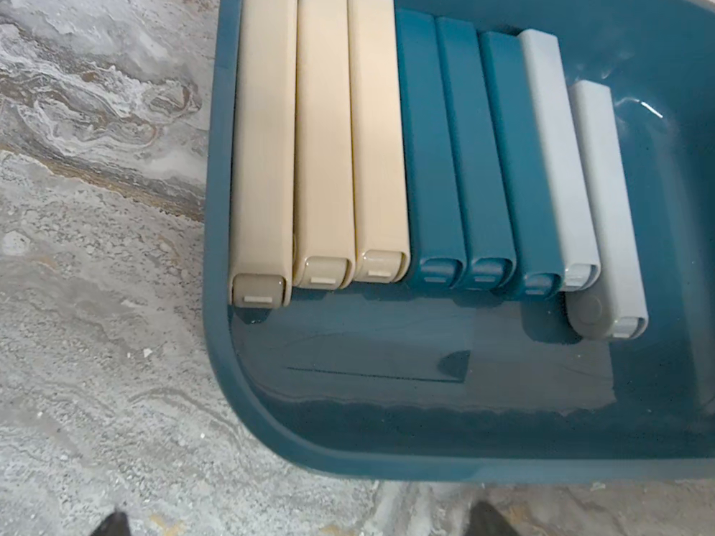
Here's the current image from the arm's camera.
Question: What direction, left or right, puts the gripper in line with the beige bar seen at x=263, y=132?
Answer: left

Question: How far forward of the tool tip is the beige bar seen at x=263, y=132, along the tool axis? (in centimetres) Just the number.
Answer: 14.4

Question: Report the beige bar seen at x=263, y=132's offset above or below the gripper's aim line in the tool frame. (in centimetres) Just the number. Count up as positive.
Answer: 3.6

